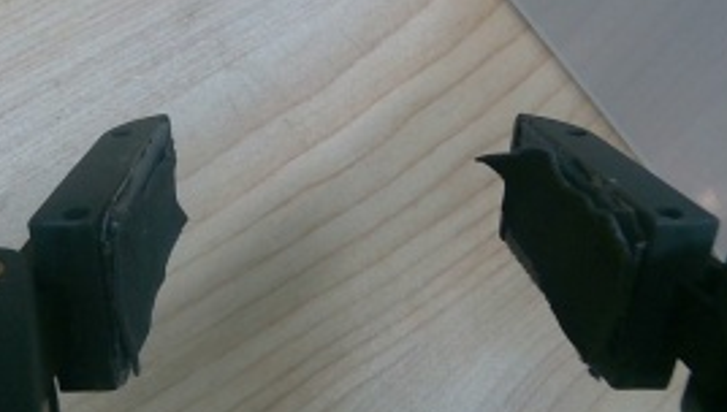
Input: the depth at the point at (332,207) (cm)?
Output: 15.1 cm
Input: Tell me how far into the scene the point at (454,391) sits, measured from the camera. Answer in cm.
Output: 14.9 cm
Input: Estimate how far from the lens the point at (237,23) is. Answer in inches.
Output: 6.1 in
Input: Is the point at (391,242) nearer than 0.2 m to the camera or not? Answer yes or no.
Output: yes
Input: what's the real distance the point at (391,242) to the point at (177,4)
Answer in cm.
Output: 8.5 cm
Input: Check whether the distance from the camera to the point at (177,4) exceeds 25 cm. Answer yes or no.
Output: no
